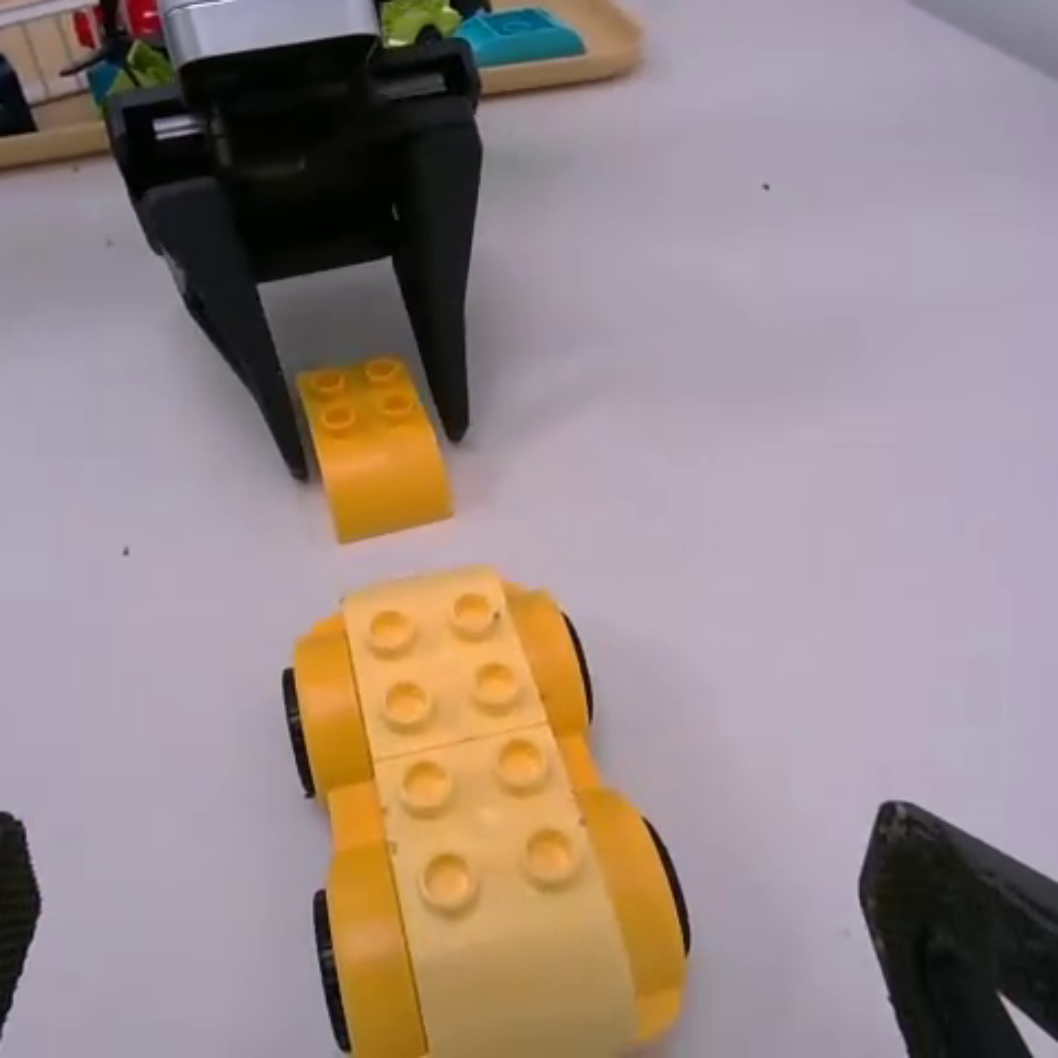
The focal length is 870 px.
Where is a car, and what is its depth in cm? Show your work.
Position in the image: (470, 772)
Opposite edges: (331, 833), (629, 804)
Size in pixels = √((629 − 331)² + (833 − 804)²) = 299 px
True size ≈ 5.4 cm
Depth = focal length × true size / size in pixels = 870 × 5.4 / 299 = 15.7 cm
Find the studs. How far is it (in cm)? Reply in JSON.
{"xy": [448, 880], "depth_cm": 13.5}
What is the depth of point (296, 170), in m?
0.23
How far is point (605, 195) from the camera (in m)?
0.35
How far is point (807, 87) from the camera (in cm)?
41.7
